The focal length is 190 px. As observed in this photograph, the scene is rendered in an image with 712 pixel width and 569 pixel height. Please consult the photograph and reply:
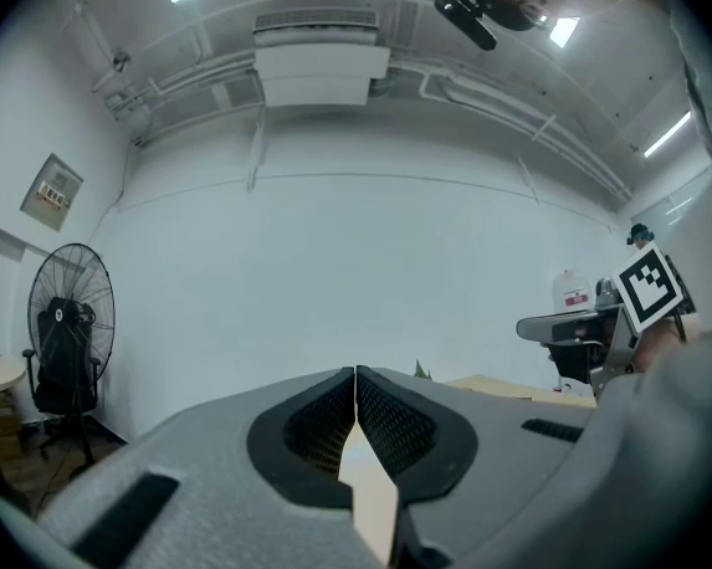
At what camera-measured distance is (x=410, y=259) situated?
3.579ft

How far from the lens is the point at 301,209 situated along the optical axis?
110.6cm

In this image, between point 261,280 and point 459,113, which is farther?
point 459,113

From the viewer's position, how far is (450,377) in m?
0.95

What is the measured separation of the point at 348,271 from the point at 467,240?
845mm

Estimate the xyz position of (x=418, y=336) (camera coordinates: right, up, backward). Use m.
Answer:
(0.340, -0.284, -0.993)

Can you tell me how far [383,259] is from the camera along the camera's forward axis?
3.526 ft

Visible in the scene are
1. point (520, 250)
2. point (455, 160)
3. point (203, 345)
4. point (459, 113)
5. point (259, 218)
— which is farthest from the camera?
point (459, 113)

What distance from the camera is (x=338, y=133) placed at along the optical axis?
4.357ft

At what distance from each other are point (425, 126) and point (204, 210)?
2.10 metres

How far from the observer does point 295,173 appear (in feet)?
3.85

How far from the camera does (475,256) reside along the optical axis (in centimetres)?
113.9

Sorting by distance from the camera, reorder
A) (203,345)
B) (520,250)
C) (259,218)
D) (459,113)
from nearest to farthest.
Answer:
1. (203,345)
2. (259,218)
3. (520,250)
4. (459,113)

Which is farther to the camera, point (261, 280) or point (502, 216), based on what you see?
point (502, 216)

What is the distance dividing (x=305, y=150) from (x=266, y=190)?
48.2 cm

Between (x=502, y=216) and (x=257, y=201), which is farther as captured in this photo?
(x=502, y=216)

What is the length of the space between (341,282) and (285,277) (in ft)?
1.03

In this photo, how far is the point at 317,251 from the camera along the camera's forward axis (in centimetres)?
105.1

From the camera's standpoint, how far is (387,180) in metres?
1.22

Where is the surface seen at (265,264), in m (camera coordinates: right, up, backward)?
(-0.522, 0.115, -1.008)

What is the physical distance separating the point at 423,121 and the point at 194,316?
2.54 m

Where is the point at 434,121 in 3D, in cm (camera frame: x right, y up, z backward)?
(84.0, 169.4, -149.6)

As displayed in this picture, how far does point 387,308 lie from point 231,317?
865 mm
